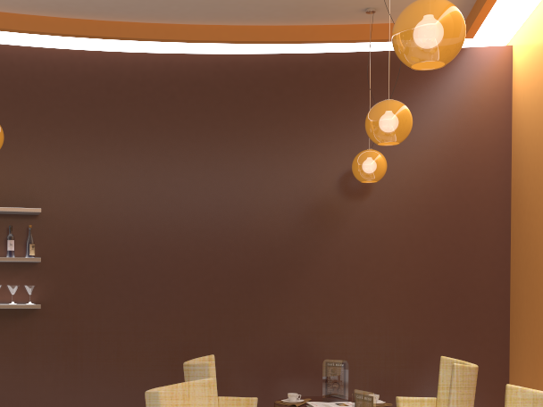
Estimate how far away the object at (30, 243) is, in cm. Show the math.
Endpoints: (30, 225), (30, 258)
Real size: about 29.9 cm
Size in pixels = 258 - 225 = 33 px
Focal length: about 790 px
Distance = focal length * real size / size in pixels = 790 * 29.9 / 33 = 715.8 cm
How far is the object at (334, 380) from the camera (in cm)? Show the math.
Endpoints: (338, 359), (338, 399)
Real size: about 31.0 cm
Size in pixels = 399 - 359 = 40 px
Distance = focal length * real size / size in pixels = 790 * 31.0 / 40 = 612.2 cm
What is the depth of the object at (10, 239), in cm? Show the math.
Endpoints: (10, 225), (10, 257)
Real size: about 29.5 cm
Size in pixels = 257 - 225 = 32 px
Distance = focal length * real size / size in pixels = 790 * 29.5 / 32 = 728.3 cm
